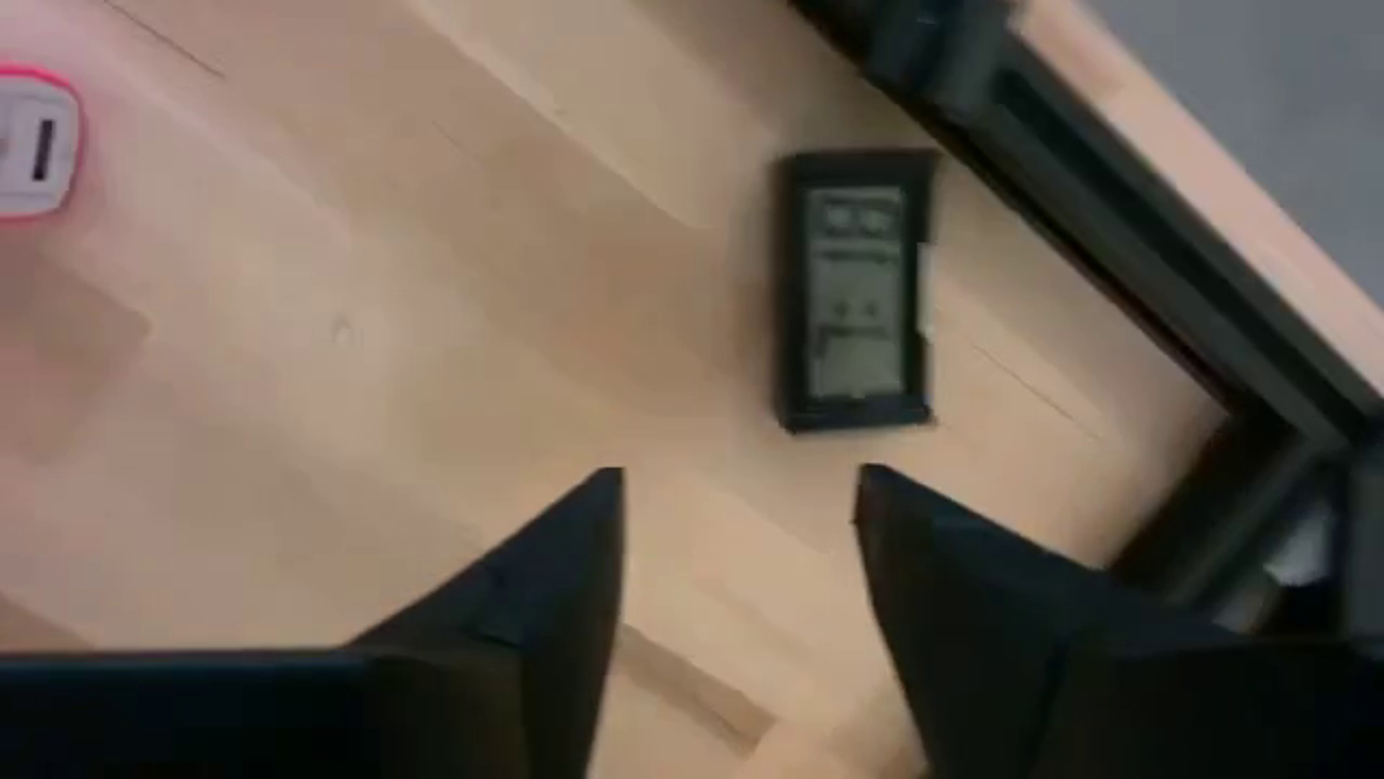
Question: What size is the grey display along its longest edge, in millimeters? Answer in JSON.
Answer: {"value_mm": 48}

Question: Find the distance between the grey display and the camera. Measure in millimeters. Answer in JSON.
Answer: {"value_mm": 165}

